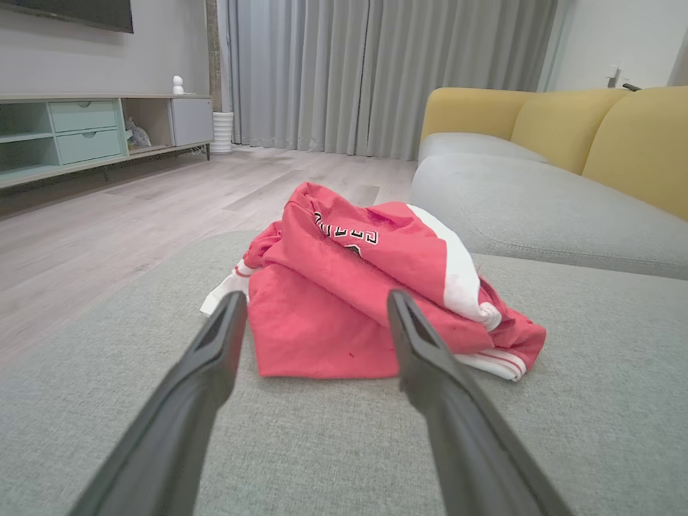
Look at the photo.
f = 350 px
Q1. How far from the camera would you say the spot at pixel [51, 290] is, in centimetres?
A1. Approx. 94.4 cm

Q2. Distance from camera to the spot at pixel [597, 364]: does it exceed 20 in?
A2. No

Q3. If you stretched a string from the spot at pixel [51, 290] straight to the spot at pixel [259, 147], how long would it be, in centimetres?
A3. Approx. 313.7 cm

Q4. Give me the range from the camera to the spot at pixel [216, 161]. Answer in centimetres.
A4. Approx. 283.8 cm

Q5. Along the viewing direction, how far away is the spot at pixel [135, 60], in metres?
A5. Approx. 2.344 m

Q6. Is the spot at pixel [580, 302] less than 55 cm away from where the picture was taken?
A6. Yes

